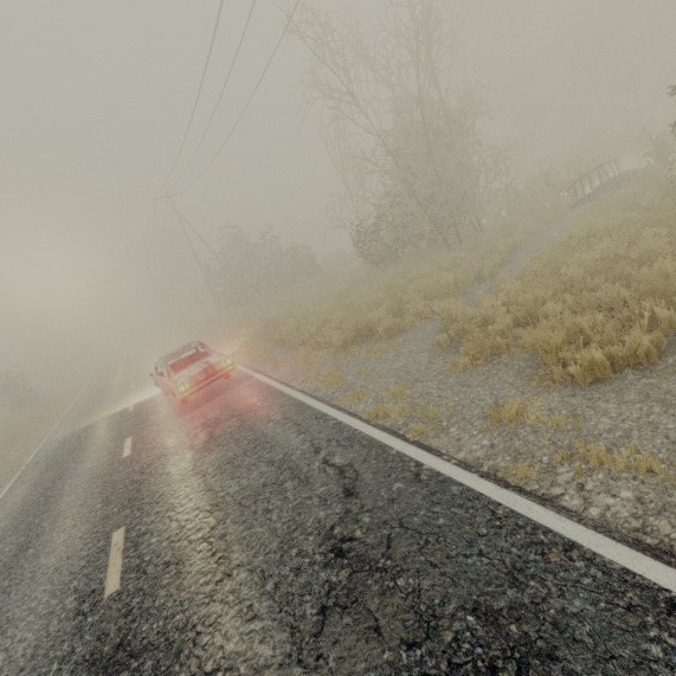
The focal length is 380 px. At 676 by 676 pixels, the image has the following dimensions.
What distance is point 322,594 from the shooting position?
3325mm

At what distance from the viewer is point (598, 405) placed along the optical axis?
14.2 ft

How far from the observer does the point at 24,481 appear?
1104cm

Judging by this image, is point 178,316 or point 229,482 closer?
point 229,482

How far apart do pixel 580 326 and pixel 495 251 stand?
25.8ft

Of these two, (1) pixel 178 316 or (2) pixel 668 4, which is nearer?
(2) pixel 668 4

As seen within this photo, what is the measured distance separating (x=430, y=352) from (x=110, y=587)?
20.3 ft

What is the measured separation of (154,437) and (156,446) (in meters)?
0.83

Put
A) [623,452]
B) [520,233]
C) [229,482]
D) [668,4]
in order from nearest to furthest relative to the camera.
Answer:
1. [623,452]
2. [229,482]
3. [520,233]
4. [668,4]

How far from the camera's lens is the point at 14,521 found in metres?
8.30

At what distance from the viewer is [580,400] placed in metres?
4.52

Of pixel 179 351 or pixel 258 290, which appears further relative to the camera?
pixel 258 290

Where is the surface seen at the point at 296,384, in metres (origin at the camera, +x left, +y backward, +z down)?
(1.01, -9.35, 1.12)

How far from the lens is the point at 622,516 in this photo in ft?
9.96

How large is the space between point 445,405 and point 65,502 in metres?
7.86

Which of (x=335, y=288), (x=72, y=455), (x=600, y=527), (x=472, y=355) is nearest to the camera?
(x=600, y=527)

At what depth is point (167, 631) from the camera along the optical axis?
12.0 ft

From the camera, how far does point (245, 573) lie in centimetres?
392
